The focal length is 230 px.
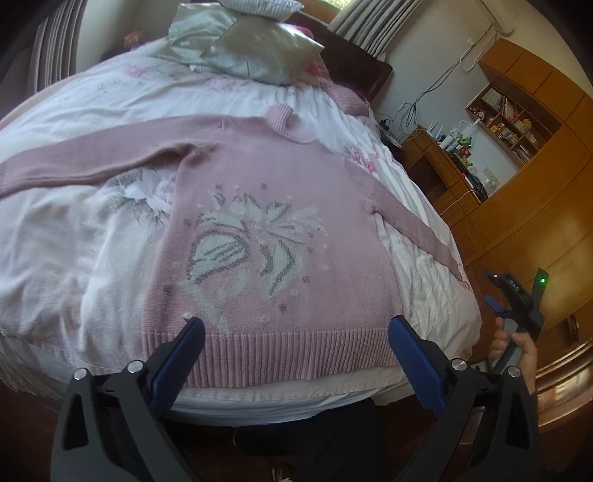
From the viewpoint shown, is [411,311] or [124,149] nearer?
[124,149]

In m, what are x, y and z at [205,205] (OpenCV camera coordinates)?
(-0.139, -0.070, 0.323)

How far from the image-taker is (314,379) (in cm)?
30.8

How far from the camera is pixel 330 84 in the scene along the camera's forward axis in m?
1.077

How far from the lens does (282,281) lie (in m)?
0.319

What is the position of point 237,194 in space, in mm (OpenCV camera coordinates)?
(-98, -94, 363)

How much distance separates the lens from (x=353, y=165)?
0.605 meters

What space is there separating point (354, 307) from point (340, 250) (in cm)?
10.6

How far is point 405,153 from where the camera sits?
2.159 meters

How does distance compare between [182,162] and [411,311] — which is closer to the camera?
[182,162]

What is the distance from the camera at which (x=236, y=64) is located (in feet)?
2.187

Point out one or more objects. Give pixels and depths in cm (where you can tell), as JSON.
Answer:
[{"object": "pink knitted sweater", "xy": [259, 230], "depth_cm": 34.8}, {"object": "wooden desk", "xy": [441, 167], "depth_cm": 176.2}, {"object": "dark headboard", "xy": [356, 71], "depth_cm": 142.7}, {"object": "white bedspread", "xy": [74, 237]}, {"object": "ribbed hem", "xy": [278, 356], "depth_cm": 27.5}, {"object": "wardrobe", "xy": [549, 208]}]

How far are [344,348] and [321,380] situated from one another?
63mm

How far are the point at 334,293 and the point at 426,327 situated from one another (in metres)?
0.284

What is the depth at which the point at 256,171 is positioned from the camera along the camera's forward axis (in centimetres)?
41.3

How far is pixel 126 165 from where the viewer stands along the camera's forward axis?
27.8 centimetres

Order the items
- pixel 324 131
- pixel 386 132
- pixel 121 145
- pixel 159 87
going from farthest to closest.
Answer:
pixel 386 132
pixel 324 131
pixel 159 87
pixel 121 145

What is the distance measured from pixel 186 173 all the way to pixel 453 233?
1.983 metres
